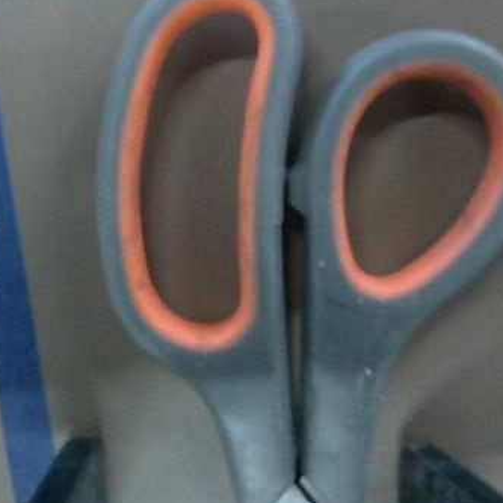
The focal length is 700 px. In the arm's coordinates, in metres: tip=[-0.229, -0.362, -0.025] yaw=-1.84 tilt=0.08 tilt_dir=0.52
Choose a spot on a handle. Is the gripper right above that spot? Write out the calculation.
Handle: at (233, 360)
Spot straight below the gripper: (250, 464)
Gap right in the picture ≈ -0.003 m
Gap up in the picture ≈ 0.032 m
Picture right, in the arm's axes = (cos(yaw), sin(yaw)) = (cos(-1.84), sin(-1.84)) = (-0.266, -0.964)
Picture up, in the arm's axes = (-sin(yaw), cos(yaw)) = (0.964, -0.266)
Move = gap right × picture right + gap up × picture up = -0.003 × (-0.266, -0.964) + 0.032 × (0.964, -0.266) = (0.032, -0.006) m
Goal = tip + move = (-0.229, -0.362) + (0.032, -0.006) = (-0.197, -0.368) m
Distance to move = √(0.032² + (-0.006)²) = 0.033 m
Lined up (within 0.02 m)? 0.033 ≥ 0.02, so no
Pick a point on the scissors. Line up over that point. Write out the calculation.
Scissors: at (296, 481)
Spot straight below the gripper: (250, 464)
Gap right in the picture ≈ 0.009 m
Gap up in the picture ≈ 0.008 m (measured parallel to the ground, though from here the point appears below the landing spot)
Picture right, in the arm's axes = (cos(yaw), sin(yaw)) = (cos(-1.84), sin(-1.84)) = (-0.266, -0.964)
Picture up, in the arm's axes = (-sin(yaw), cos(yaw)) = (0.964, -0.266)
Move = gap right × picture right + gap up × picture up = 0.009 × (-0.266, -0.964) + 0.008 × (0.964, -0.266) = (0.005, -0.011) m
Goal = tip + move = (-0.229, -0.362) + (0.005, -0.011) = (-0.224, -0.373) m
Distance to move = √(0.005² + (-0.011)²) = 0.012 m
Lined up before the move (within 0.02 m)? 0.012 < 0.02, so yes
